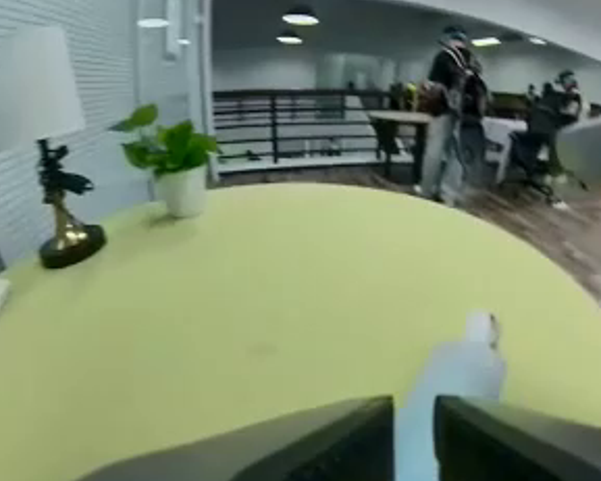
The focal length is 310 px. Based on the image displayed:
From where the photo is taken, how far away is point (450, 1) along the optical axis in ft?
9.860

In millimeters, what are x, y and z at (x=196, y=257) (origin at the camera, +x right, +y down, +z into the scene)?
(-169, 26, 530)

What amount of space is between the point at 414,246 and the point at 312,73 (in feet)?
13.189

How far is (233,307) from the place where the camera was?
1.320 ft

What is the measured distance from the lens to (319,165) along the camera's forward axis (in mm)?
4119

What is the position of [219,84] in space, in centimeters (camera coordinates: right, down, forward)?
(-108.8, -191.5, 386.1)

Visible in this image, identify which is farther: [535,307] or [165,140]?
[165,140]

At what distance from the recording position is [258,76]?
3.854 meters

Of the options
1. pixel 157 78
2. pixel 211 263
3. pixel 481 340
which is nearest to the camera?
pixel 481 340

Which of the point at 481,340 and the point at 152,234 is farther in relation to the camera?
the point at 152,234

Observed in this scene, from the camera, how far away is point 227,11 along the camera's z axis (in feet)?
11.465

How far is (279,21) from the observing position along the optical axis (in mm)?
3585

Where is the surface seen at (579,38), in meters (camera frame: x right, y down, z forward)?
(4.003, -3.276, 3.047)

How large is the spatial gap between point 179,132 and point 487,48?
16.769 feet

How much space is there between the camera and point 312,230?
1.906 feet

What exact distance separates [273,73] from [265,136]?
81.7cm

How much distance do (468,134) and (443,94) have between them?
40.3 cm

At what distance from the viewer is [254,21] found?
11.711 ft

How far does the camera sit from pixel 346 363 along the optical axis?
0.296m

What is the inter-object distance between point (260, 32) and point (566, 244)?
4092 mm

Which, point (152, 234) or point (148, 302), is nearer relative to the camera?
point (148, 302)

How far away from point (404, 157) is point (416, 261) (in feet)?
12.424

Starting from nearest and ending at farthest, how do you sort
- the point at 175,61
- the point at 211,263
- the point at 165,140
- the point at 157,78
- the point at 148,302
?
the point at 148,302
the point at 211,263
the point at 165,140
the point at 157,78
the point at 175,61
